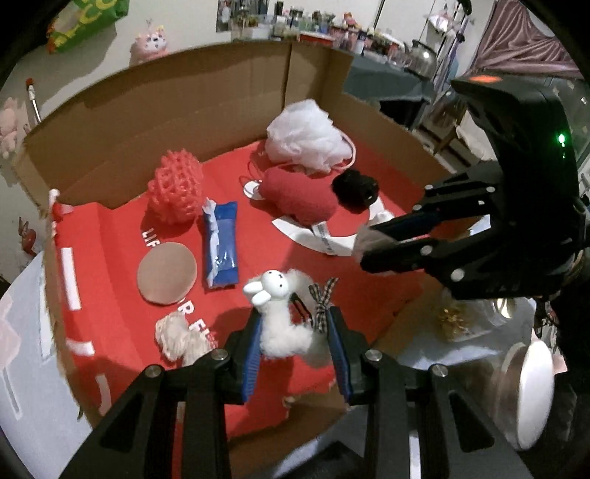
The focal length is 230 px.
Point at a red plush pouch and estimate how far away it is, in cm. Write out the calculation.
Location: (299, 199)
Opposite edges: (261, 183), (335, 211)
Size in the image = sqrt((335 - 261)^2 + (211 - 183)^2) = 79 px
Physical size ≈ 6.7 cm
Distance from the camera = focal length * physical size / size in the image = 230 * 6.7 / 79 = 19.5 cm
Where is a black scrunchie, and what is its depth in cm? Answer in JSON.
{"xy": [355, 192], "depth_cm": 20.1}
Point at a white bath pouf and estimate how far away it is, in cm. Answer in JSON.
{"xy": [308, 138], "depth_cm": 19.4}
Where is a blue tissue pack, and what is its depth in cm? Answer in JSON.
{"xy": [220, 243], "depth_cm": 15.7}
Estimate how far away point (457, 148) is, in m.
1.63
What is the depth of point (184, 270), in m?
0.15
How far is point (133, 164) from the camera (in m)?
0.16
